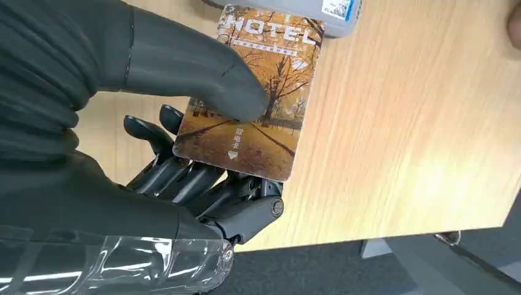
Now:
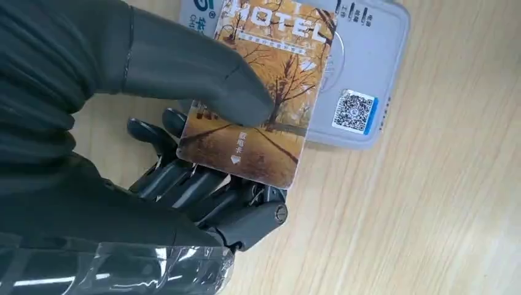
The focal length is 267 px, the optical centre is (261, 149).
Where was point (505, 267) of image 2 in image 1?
[435, 129]
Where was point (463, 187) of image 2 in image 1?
[403, 63]
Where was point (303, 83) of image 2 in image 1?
moved
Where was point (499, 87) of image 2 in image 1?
out of view
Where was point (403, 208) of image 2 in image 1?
[361, 80]
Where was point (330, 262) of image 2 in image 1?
[311, 127]
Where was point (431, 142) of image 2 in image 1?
[378, 24]
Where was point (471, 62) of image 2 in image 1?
out of view
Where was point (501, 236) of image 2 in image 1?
[431, 105]
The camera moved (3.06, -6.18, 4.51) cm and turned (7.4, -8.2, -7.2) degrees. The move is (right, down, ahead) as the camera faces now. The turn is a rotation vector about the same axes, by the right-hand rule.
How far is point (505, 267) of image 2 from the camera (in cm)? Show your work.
Match in image 1: (435, 129)
Lens distortion: small
Corrected for the turn = (435, 129) rotated by (-7.4, 8.2, 7.2) degrees = (495, 190)
Shift in y = 190 - 267 = -77 px
Pixels from centre = 190 - 149 = 41 px
Depth = (focal length × move down - pixels from centre × move ahead) / shift = (267 × (-6.18) - 41 × 4.51) / (-77) = (-1650.06 - 184.91) / (-77) = -1834.97 / (-77) = 23.8 cm
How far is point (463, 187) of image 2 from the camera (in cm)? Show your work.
Match in image 1: (403, 63)
Lens distortion: small
Corrected for the turn = (403, 63) rotated by (-7.4, 8.2, 7.2) degrees = (460, 115)
Shift in y = 115 - 187 = -72 px
Pixels from centre = 115 - 149 = -34 px
Depth = (focal length × move down - pixels from centre × move ahead) / shift = (267 × (-6.18) - (-34) × 4.51) / (-72) = (-1650.06 - (-153.34)) / (-72) = -1496.72 / (-72) = 20.8 cm
